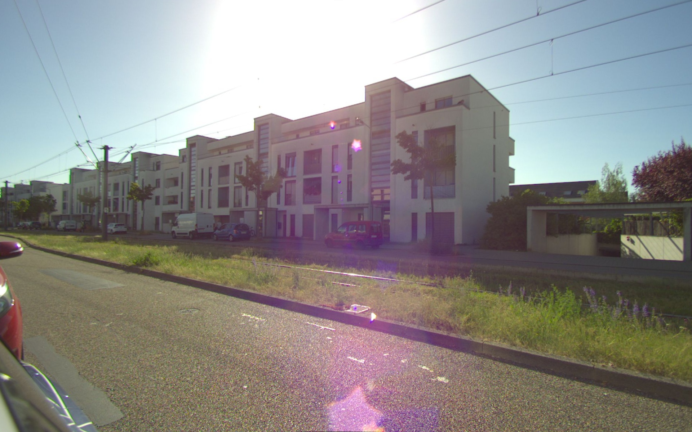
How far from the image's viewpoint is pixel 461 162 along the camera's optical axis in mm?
25559

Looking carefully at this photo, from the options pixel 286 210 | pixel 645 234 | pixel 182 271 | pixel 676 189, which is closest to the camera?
pixel 182 271

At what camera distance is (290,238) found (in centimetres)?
3383

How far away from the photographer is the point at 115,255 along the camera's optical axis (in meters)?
13.2

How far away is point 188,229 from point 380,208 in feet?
62.3

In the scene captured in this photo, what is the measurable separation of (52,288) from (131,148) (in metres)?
23.5

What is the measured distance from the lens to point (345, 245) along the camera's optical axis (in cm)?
2236

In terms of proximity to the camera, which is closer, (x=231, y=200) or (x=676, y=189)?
(x=676, y=189)

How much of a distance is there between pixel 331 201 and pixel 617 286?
25.9 metres

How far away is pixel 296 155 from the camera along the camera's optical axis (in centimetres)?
3648

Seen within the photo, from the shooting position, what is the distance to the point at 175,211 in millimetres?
55523

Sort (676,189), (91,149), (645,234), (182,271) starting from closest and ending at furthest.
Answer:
(182,271)
(676,189)
(645,234)
(91,149)

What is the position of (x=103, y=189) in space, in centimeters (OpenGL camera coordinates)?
(-4608, 475, -6977)

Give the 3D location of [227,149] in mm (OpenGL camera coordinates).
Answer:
(-15196, 8533, -48236)

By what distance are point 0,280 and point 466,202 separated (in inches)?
1021

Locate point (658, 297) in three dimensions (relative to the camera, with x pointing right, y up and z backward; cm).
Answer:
(654, -165, -740)

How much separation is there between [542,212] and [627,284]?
1306cm

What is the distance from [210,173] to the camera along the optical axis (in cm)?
4717

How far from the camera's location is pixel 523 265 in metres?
13.7

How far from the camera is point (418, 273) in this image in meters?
10.8

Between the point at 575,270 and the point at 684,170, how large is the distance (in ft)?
54.2

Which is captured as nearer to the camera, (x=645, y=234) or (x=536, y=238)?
(x=536, y=238)

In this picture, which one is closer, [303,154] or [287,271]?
[287,271]
